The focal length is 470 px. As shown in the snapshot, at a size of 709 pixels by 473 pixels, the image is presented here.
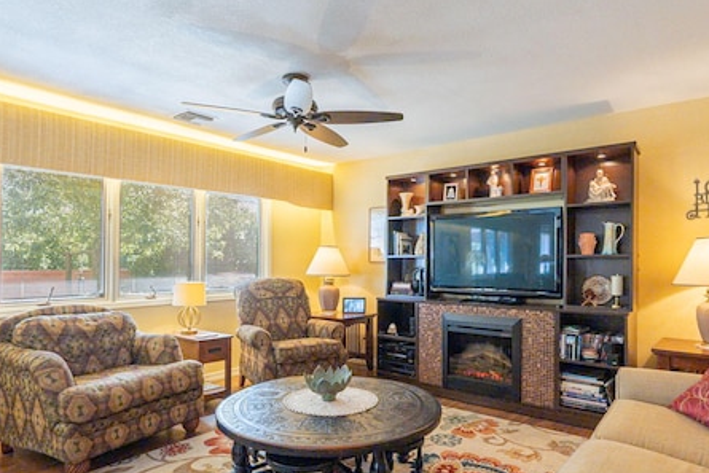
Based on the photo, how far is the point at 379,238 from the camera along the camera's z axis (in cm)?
538

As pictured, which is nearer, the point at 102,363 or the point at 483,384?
the point at 102,363

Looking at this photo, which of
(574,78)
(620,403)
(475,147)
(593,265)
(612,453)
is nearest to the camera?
(612,453)

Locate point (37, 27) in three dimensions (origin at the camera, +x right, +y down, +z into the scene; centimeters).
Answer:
(-165, -108, 247)

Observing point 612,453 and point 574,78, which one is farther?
point 574,78

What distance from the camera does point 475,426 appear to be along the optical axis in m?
3.45

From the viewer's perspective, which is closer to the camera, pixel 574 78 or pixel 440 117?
pixel 574 78

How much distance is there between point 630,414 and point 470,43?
82.1 inches

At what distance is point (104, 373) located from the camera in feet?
10.4

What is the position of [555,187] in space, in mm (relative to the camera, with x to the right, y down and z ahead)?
(1689, -408, 3950)

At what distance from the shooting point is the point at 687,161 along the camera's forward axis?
353 centimetres

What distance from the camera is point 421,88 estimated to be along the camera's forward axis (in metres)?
3.33

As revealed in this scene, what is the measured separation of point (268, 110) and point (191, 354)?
2.10 metres

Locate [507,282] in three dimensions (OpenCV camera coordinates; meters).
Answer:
(1.34, 0.41, 4.07)

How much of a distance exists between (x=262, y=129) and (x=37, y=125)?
1.66 m

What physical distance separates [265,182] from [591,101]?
3.11 meters

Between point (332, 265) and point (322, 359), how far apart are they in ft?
3.83

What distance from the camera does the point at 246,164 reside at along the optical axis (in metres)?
4.81

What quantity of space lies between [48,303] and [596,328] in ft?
14.4

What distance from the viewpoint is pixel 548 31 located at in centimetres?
250

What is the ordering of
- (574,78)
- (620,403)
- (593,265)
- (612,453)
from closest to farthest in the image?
(612,453) < (620,403) < (574,78) < (593,265)

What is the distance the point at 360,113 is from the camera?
2873mm

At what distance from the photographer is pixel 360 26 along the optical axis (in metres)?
2.42
